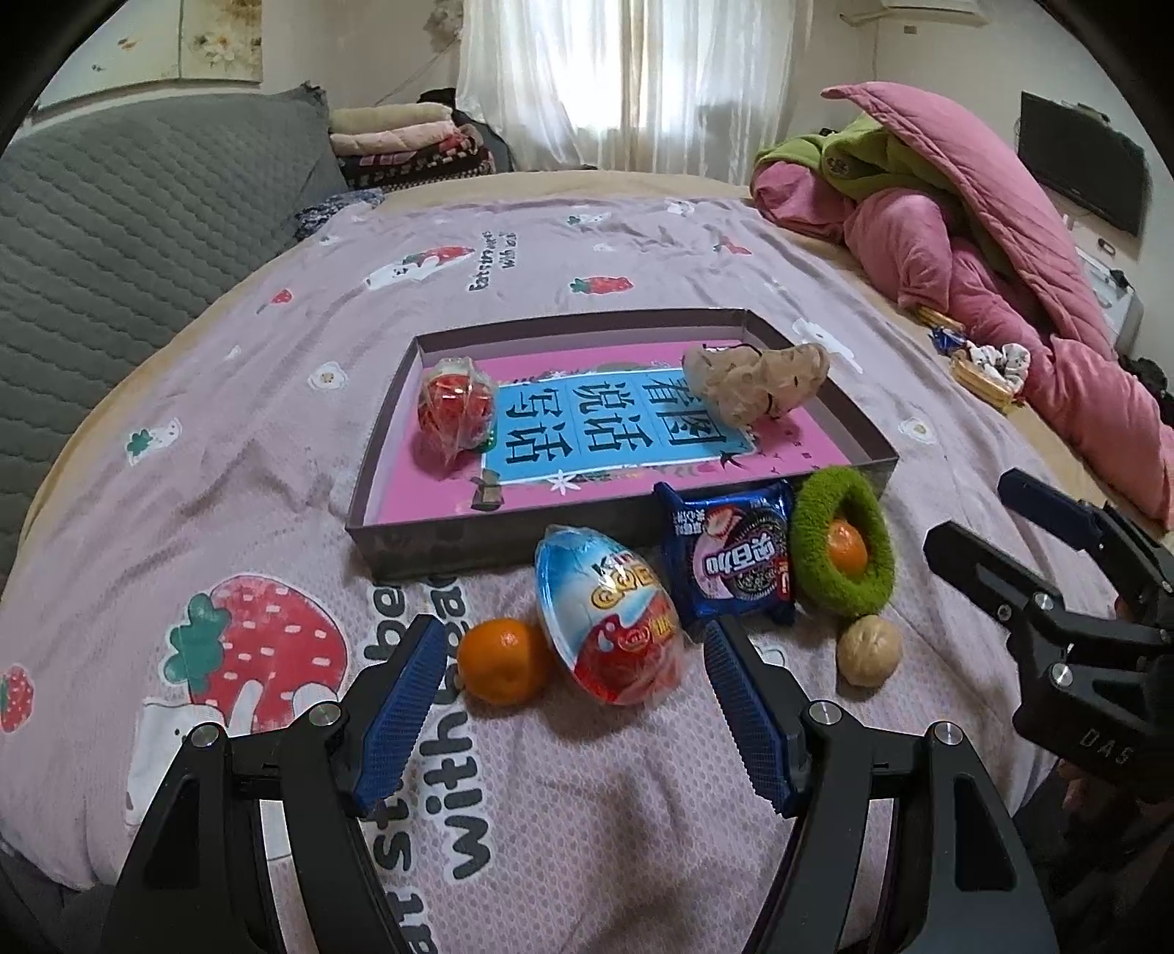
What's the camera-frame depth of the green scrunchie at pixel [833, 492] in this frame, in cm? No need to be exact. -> 19
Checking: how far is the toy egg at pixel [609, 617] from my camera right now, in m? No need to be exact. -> 0.15
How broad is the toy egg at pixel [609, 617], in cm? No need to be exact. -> 4
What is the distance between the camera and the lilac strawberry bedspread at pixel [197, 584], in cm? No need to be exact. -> 20
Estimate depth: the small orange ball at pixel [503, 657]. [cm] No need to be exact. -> 17
